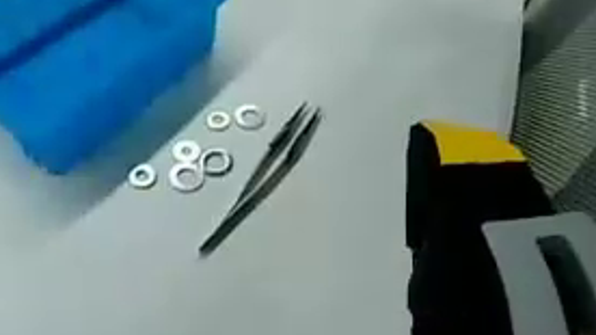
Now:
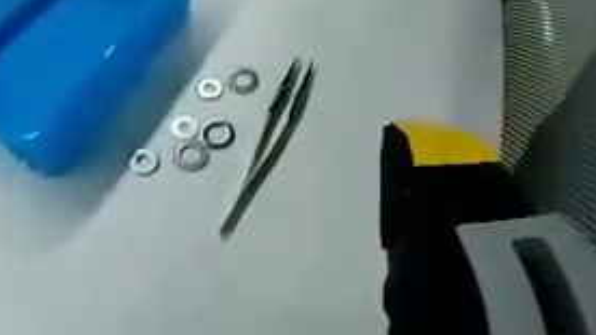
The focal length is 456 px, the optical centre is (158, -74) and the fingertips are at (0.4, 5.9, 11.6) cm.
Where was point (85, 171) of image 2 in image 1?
[87, 176]
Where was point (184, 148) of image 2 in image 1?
[182, 170]
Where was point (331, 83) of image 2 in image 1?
[335, 129]
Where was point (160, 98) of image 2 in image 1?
[170, 121]
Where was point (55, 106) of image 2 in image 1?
[70, 114]
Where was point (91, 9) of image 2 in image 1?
[121, 31]
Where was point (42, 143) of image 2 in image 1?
[52, 145]
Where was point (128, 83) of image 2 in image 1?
[142, 103]
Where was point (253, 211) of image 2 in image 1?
[237, 236]
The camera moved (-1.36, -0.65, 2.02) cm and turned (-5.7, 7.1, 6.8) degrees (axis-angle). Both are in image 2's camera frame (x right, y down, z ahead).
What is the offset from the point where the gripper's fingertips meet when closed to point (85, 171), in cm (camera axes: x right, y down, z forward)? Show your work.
Same point in image 1: (87, 176)
Lens distortion: too large to triangulate
Estimated depth ~ 21.3 cm
Right of the camera ~ -3.9 cm
Down from the camera ~ 12.9 cm
Offset = (right, down, depth) - fingertips = (-3.9, 12.9, 21.3) - (0.4, 5.9, 11.6) = (-4.3, 7.0, 9.7) cm
Between the fingers? no
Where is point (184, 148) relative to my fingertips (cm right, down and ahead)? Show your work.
Same point in image 1: (182, 170)
Lens distortion: too large to triangulate
Estimated depth ~ 22.3 cm
Right of the camera ~ 1.4 cm
Down from the camera ~ 11.8 cm
Offset = (right, down, depth) - fingertips = (1.4, 11.8, 22.3) - (0.4, 5.9, 11.6) = (1.0, 5.9, 10.7) cm
Between the fingers? no
